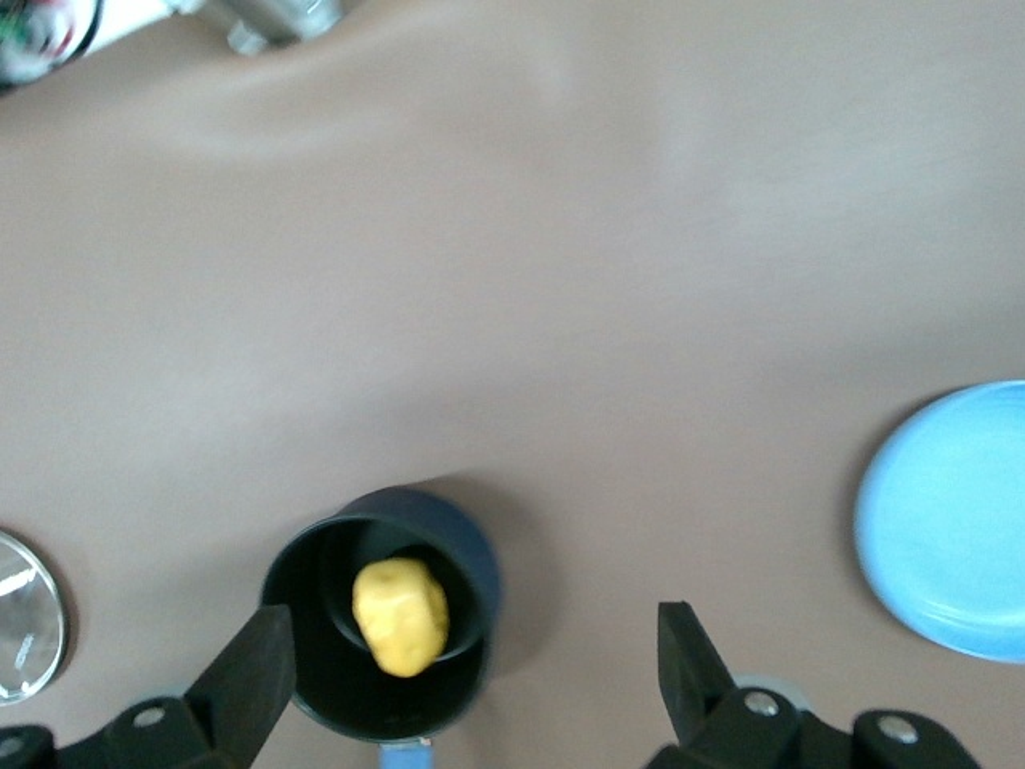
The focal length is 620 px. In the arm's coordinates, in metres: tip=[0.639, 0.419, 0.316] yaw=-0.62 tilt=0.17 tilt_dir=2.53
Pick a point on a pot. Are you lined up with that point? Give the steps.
Pot: at (306, 643)
Going straight down, the gripper lands at: (569, 414)
Gap right in the image ≈ -0.200 m
Gap up in the image ≈ -0.174 m
Image right, in the arm's axes = (cos(yaw), sin(yaw)) = (cos(-0.62), sin(-0.62)) = (0.814, -0.581)
Image up, in the arm's axes = (-sin(yaw), cos(yaw)) = (0.581, 0.814)
Move = gap right · image right + gap up · image up = -0.200 · (0.814, -0.581) + (-0.174) · (0.581, 0.814) = (-0.264, -0.025) m
Goal = tip + move = (0.639, 0.419) + (-0.264, -0.025) = (0.375, 0.394) m
Distance to move = √((-0.264)² + (-0.025)²) = 0.265 m
Lined up (within 0.02 m)? 0.265 ≥ 0.02, so no
